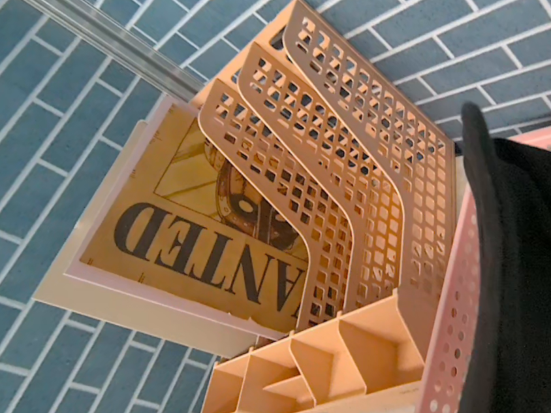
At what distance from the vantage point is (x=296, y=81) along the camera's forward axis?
588 millimetres

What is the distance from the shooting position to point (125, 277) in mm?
539

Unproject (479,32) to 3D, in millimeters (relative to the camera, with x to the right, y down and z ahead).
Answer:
(203, -166, 422)

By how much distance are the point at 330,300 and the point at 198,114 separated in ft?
0.865

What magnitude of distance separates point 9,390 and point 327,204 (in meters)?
0.426

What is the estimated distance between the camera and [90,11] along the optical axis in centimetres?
73.7

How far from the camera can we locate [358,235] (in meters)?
0.558

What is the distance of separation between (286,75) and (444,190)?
0.776ft

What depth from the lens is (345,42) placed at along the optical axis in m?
0.531

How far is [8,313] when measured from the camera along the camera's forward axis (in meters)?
0.703

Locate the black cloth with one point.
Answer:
(546, 275)

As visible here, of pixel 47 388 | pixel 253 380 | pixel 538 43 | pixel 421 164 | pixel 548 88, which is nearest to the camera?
pixel 538 43

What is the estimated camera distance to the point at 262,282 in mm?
593

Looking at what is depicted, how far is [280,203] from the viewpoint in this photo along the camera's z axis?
0.603 metres

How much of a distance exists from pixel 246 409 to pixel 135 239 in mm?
222

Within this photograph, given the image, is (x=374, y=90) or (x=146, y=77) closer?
(x=374, y=90)

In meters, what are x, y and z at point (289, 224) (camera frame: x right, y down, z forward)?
(0.024, 0.021, 0.632)

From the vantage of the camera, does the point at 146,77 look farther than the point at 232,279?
Yes
